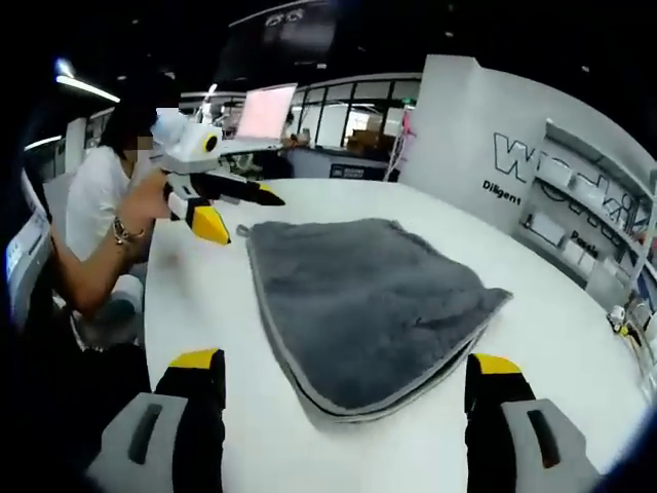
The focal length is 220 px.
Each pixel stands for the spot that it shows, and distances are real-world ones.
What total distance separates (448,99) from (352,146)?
60.68 inches

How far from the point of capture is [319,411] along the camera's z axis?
138 mm

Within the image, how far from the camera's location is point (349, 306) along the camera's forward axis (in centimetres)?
24.1

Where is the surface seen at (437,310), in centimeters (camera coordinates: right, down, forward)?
(11.9, 6.5, 23.6)

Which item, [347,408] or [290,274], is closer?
[347,408]

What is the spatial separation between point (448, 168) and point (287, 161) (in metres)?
2.155

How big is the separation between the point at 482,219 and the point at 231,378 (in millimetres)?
2819

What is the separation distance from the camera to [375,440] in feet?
0.391

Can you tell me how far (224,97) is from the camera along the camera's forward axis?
4645mm

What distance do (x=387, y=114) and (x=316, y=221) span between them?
12.958ft

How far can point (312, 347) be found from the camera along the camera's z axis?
18.3cm

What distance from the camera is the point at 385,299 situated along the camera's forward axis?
25.4 cm

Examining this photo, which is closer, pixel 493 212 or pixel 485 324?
pixel 485 324

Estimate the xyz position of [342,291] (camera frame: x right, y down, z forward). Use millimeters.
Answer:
(4, 43, 266)

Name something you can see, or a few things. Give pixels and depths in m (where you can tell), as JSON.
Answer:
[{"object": "white shirt", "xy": [92, 204]}, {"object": "towel", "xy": [359, 298], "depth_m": 0.255}, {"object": "lit screen", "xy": [267, 111], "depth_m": 0.668}]

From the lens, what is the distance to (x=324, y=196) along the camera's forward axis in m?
0.638

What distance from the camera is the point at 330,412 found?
0.430 ft

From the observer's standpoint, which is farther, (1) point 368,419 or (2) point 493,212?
(2) point 493,212
